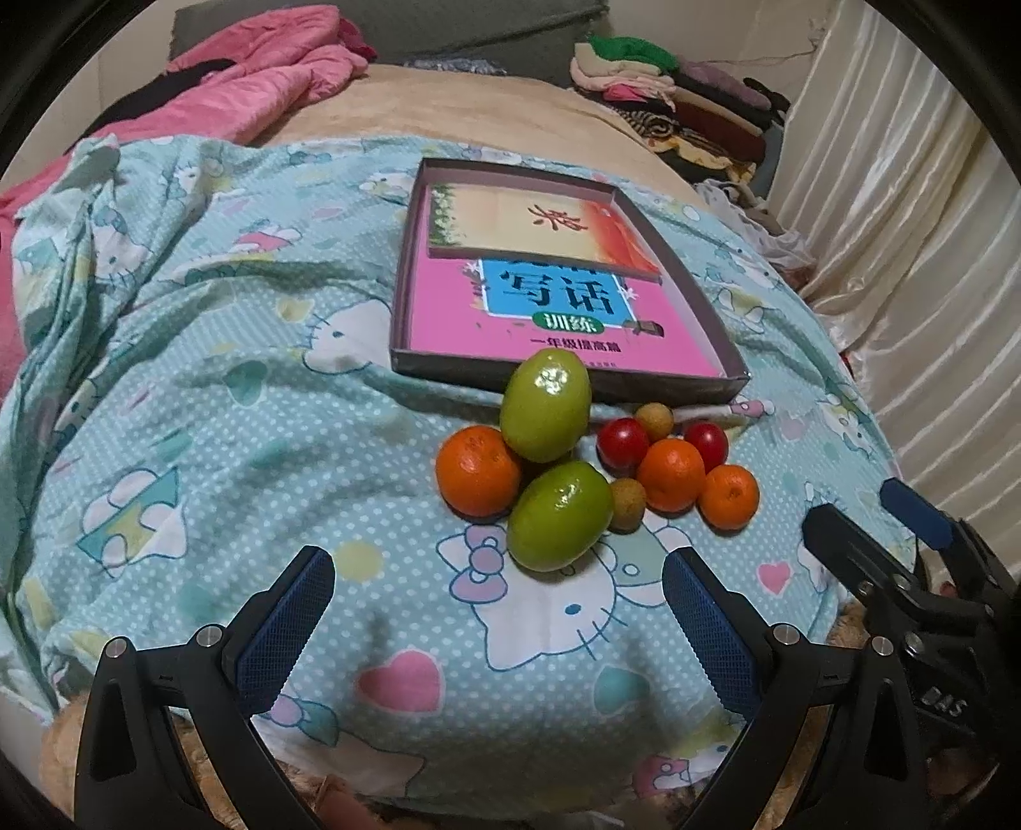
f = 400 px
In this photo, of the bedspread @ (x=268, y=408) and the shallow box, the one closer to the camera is the bedspread.
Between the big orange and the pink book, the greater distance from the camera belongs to the pink book.
